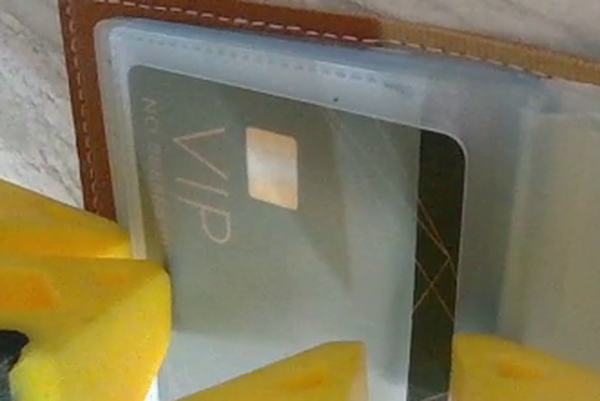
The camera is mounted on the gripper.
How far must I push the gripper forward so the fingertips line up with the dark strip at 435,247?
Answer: About 0.5cm.
